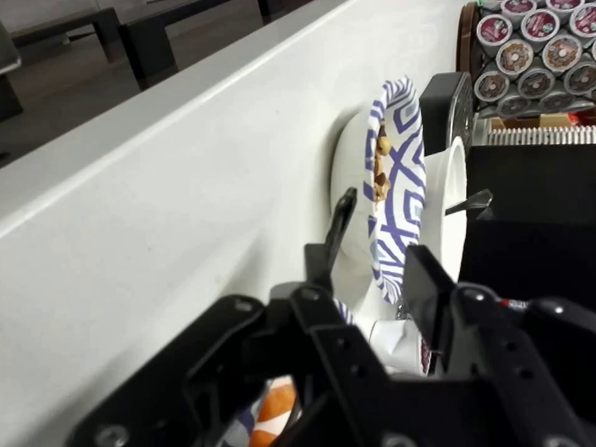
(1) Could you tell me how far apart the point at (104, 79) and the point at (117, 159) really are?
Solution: ~21.8 centimetres.
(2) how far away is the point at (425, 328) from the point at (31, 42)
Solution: ~48.7 centimetres.
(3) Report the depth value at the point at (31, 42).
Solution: ~45.3 centimetres.
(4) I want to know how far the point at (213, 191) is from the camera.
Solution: ~18.2 centimetres.
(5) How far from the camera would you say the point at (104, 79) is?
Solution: ~32.1 centimetres.
